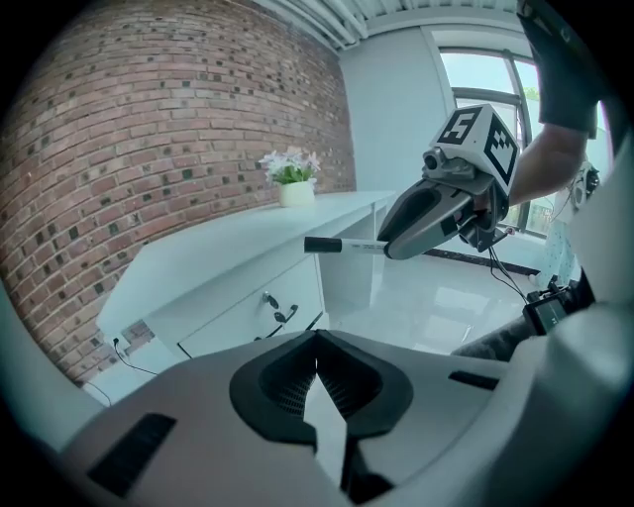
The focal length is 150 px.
Hey, which is nearer the camera, the spot at pixel (225, 296) or the spot at pixel (311, 206)?
Answer: the spot at pixel (225, 296)
How far from the spot at pixel (311, 206) is the spot at pixel (186, 317)?
Answer: approximately 41.4 cm
How much farther than the spot at pixel (363, 249) is the spot at pixel (276, 147) from the camera?
Answer: approximately 67.1 cm
How far from the camera would you say the spot at pixel (369, 327) is?
Answer: approximately 81.6 cm
Need depth of the spot at pixel (186, 317) from the camera.
Answer: approximately 14.5 cm
What is the depth value of the spot at pixel (247, 135)?
Answer: approximately 65.5 cm
